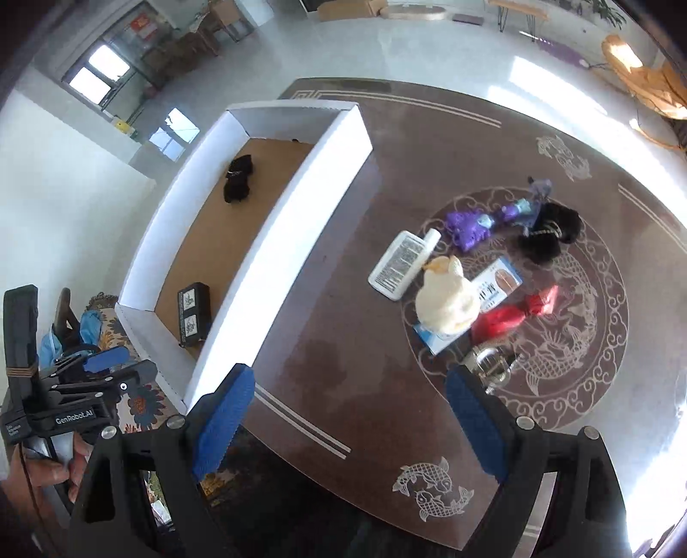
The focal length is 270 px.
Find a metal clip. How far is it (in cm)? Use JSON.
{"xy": [490, 360], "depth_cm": 24.3}
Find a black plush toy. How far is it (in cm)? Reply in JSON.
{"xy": [238, 184], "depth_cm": 42.6}
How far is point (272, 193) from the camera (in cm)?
43.3
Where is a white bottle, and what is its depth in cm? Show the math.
Location: (401, 264)
Endpoints: (380, 293), (419, 237)
Apparent size = √((419 − 380)² + (293 − 237)²) = 68 px
Physical size ≈ 8.8 cm
Depth = focal length × physical size / apparent size = 270 × 8.8 / 68 = 34.9 cm
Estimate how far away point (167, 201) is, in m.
0.404
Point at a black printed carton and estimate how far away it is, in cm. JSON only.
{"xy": [194, 314], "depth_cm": 38.6}
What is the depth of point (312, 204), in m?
0.337
